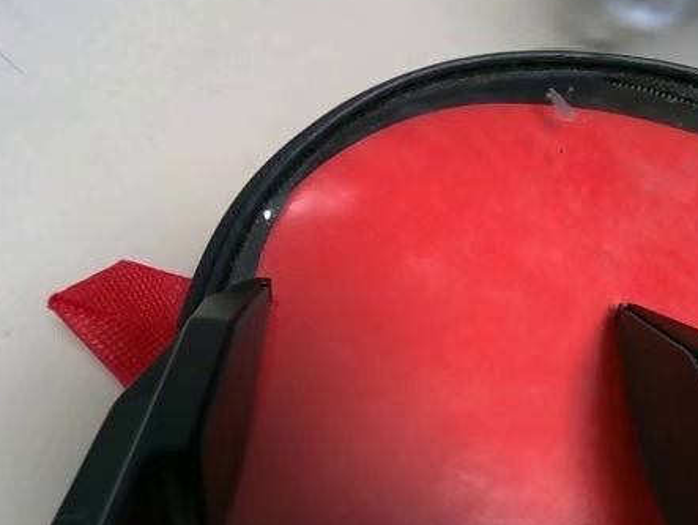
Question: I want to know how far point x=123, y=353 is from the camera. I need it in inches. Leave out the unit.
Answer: 5.7

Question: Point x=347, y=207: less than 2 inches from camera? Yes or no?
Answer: No

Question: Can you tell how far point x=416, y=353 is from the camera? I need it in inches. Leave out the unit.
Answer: 4.9

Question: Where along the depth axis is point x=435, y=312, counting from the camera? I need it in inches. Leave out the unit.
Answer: 5.1

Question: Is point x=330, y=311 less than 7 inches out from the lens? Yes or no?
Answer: Yes

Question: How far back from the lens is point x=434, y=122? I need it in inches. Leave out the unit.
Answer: 5.8

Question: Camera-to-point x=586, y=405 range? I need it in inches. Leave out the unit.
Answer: 4.7

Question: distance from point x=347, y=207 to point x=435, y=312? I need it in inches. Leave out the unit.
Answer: 1.2

